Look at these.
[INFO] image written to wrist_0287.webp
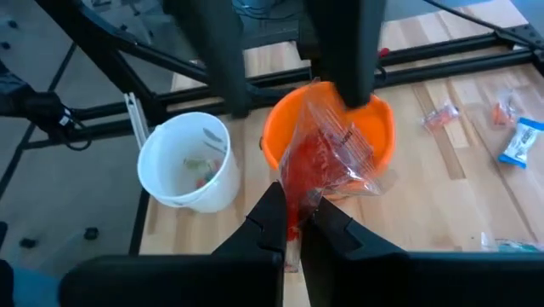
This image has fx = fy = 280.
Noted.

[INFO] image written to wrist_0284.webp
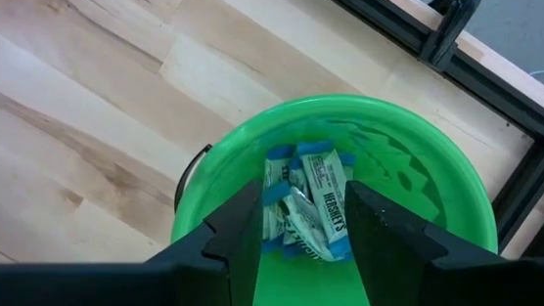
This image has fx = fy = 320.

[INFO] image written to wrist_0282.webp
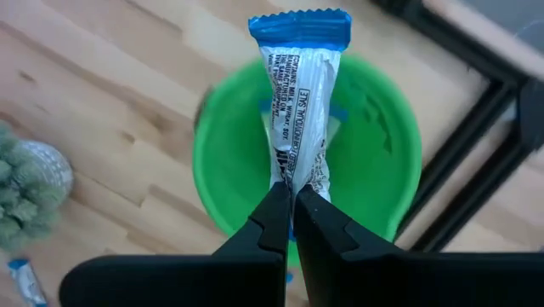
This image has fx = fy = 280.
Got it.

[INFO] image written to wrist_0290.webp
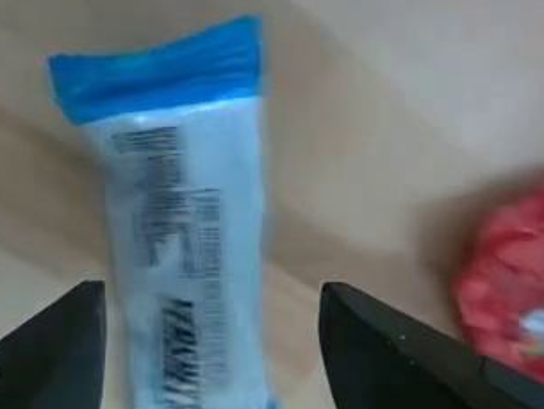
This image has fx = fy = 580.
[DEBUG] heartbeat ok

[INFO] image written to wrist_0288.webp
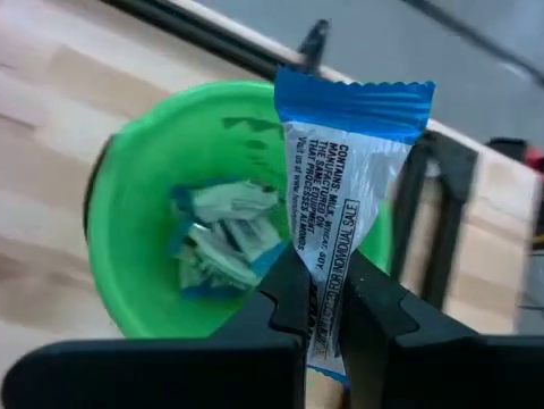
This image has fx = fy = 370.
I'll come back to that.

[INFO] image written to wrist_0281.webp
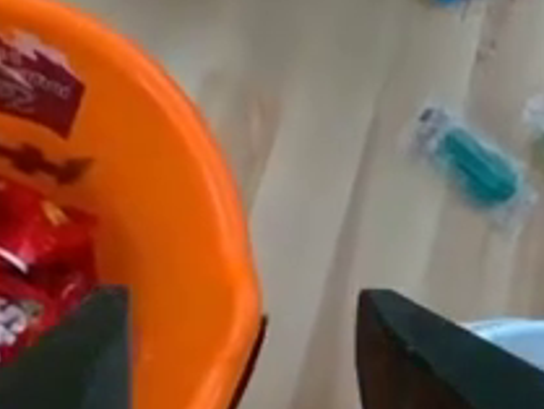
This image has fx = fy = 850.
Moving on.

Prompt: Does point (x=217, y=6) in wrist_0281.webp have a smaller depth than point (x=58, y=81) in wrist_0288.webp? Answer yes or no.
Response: No

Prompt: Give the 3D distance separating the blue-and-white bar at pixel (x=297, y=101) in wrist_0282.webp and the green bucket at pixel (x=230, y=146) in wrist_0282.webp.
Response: Approximately 16.2 cm

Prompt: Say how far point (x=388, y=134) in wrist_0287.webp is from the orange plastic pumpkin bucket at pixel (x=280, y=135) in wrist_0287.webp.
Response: Approximately 14.7 cm

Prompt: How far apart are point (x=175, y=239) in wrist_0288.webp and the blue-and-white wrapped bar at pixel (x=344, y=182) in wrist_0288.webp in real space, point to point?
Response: Approximately 23.7 cm

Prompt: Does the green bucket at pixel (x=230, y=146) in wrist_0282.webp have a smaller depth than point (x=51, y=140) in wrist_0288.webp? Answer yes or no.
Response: Yes

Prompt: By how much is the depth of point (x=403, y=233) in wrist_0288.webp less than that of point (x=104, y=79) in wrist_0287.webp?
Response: 175.9 cm

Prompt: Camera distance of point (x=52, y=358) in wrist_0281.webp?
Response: Approximately 8.1 cm

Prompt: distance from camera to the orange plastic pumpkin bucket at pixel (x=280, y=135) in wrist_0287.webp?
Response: Approximately 40.7 cm

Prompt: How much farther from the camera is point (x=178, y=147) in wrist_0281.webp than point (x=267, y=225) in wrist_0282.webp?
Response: 17.8 cm

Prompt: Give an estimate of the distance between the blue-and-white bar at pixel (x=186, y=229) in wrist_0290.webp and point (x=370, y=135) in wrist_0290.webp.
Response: Approximately 4.2 cm

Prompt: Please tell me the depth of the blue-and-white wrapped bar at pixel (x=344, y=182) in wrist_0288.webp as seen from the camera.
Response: Approximately 7.6 cm

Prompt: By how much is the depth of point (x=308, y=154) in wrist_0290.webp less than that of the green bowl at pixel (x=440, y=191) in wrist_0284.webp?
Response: 6.5 cm

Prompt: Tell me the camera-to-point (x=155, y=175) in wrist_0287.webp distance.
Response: Approximately 43.4 cm

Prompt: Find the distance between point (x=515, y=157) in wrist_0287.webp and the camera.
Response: Approximately 40.3 cm

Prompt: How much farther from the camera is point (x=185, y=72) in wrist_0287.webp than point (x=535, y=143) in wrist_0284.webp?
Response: 19.7 cm

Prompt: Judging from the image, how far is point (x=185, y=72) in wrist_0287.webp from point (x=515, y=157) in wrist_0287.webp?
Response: Approximately 53.3 cm

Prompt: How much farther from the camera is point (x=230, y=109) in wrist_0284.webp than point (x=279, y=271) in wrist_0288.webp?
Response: 20.1 cm

